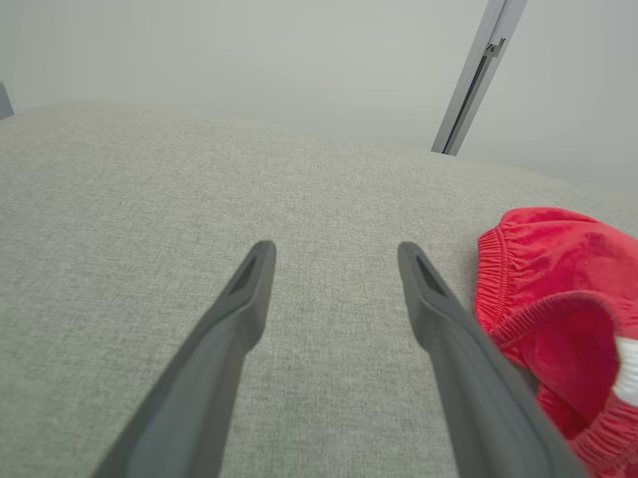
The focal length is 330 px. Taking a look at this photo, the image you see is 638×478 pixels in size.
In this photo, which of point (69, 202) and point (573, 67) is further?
point (573, 67)

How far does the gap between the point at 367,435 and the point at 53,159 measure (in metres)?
0.319

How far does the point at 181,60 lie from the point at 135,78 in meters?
0.110

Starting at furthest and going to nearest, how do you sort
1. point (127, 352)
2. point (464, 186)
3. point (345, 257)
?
point (464, 186) > point (345, 257) > point (127, 352)

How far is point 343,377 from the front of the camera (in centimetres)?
16.4

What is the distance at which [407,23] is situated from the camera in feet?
1.915

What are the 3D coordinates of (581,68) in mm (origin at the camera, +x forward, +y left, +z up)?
(602, -541, 354)

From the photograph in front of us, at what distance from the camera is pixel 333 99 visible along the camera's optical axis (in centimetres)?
68.2

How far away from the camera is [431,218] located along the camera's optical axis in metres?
0.278

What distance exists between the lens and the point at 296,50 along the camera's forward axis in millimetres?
626

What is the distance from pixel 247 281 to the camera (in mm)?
90

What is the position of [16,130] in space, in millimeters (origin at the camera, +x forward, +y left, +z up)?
(325, 291, 105)

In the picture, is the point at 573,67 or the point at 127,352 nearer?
the point at 127,352

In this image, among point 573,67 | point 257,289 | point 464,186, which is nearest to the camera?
point 257,289

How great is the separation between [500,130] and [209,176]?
2.249 ft

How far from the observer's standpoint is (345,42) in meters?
0.611

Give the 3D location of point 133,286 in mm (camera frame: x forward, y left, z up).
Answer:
(189, 101, -26)

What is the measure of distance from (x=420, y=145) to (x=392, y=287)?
2.013 ft

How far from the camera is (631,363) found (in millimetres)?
108

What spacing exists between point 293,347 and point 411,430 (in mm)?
69

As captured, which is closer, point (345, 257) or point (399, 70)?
point (345, 257)

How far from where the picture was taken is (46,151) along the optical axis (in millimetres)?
292

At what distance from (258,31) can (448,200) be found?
1.721 ft
